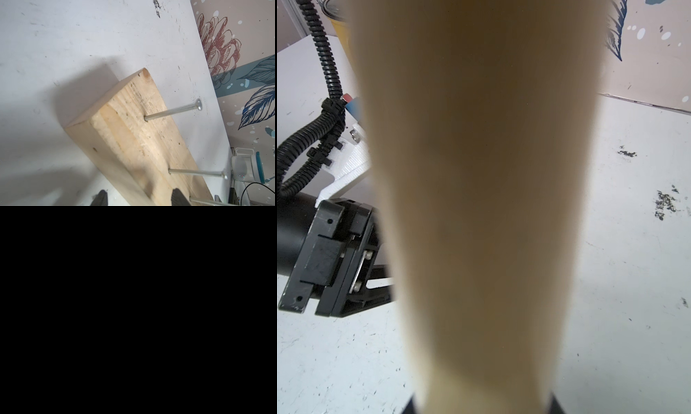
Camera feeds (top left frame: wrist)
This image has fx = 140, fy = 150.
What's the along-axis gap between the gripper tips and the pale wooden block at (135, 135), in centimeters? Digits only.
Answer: 2.2
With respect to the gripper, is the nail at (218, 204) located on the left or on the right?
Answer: right
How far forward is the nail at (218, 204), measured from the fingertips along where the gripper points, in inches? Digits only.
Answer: 0.7
